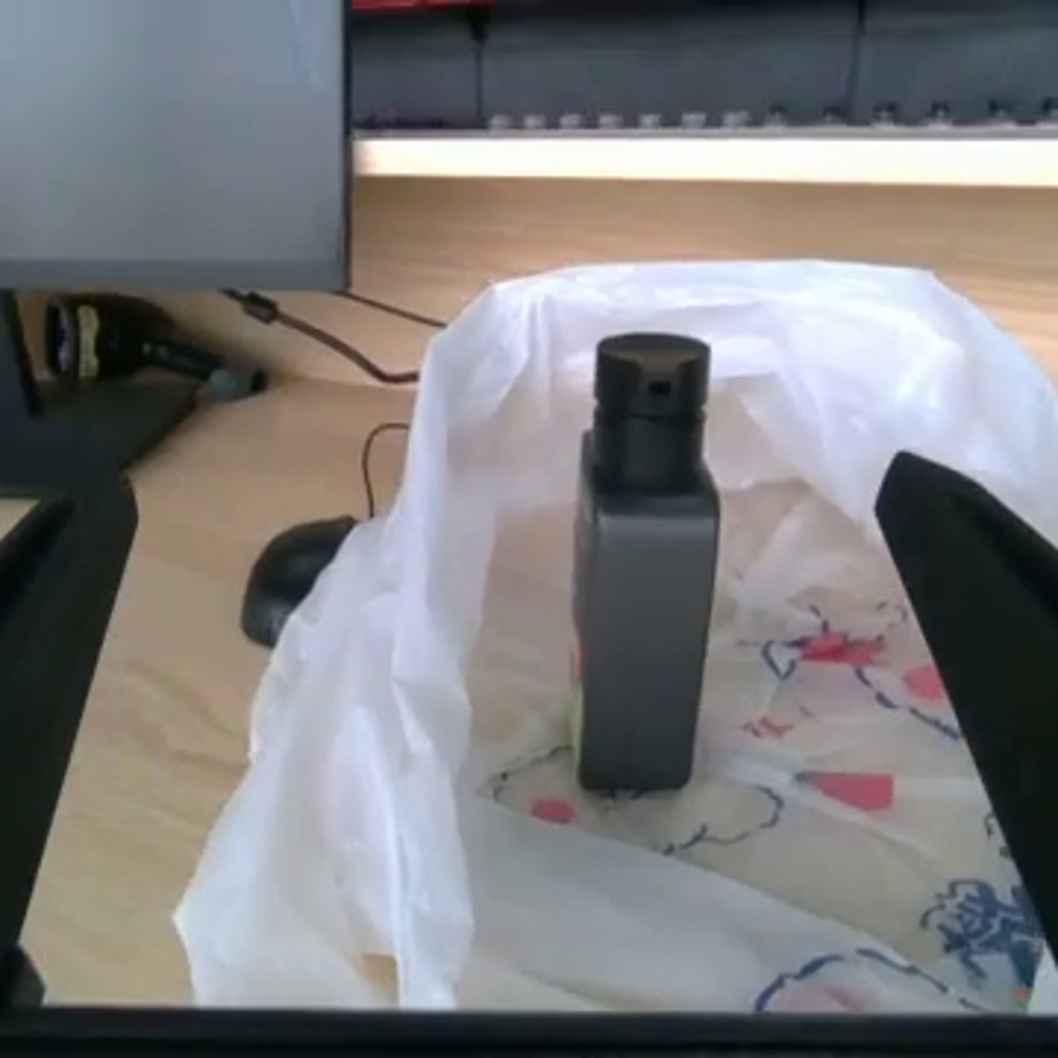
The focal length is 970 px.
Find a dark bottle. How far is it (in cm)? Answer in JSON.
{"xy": [645, 486], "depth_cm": 27.4}
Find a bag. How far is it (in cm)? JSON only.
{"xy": [424, 880], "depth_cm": 22.7}
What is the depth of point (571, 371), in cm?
40.5
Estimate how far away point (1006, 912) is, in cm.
26.4
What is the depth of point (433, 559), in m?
0.296
